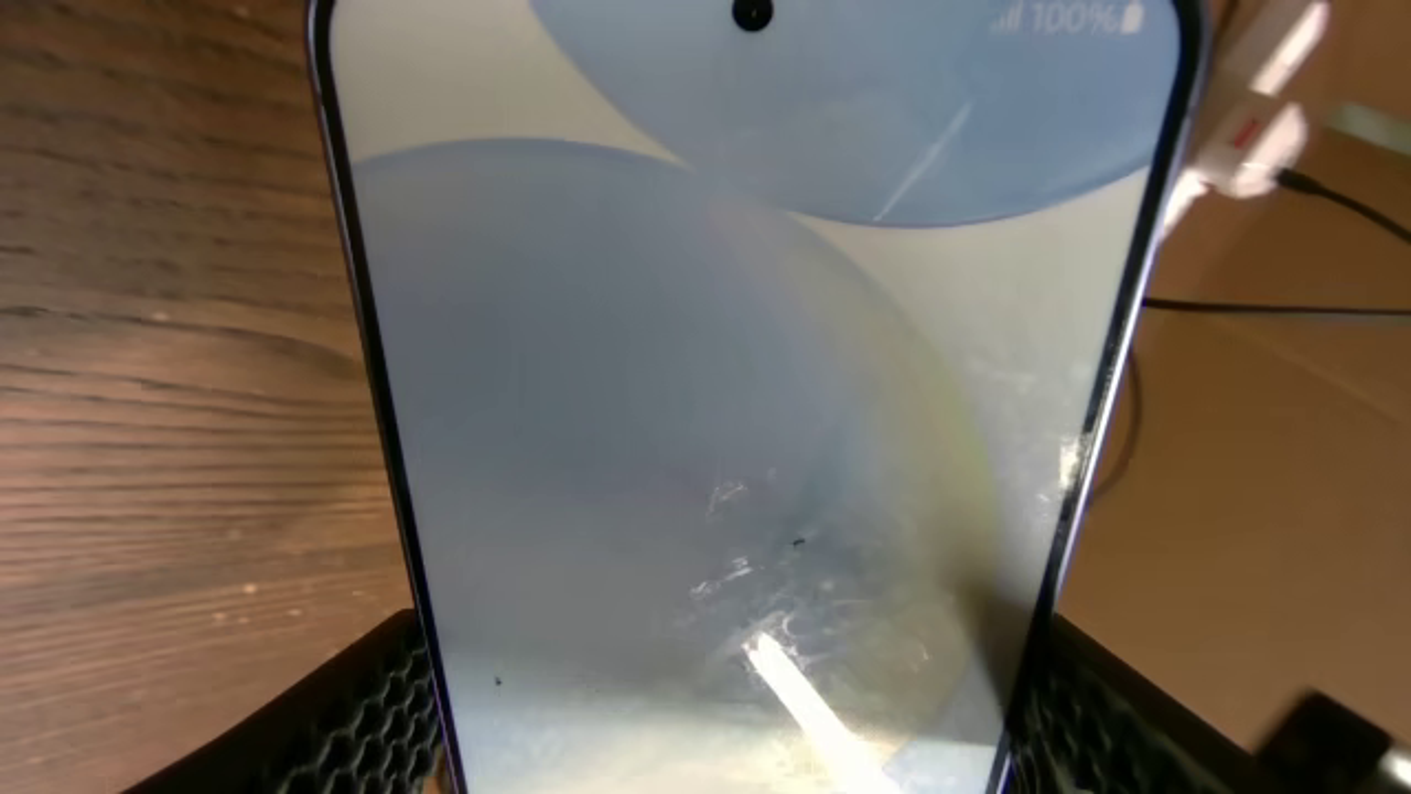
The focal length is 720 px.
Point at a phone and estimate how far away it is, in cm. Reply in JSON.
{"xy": [746, 228], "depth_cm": 6.7}
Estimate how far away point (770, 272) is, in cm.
6.9
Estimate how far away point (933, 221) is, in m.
0.066
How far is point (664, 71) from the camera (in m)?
0.062
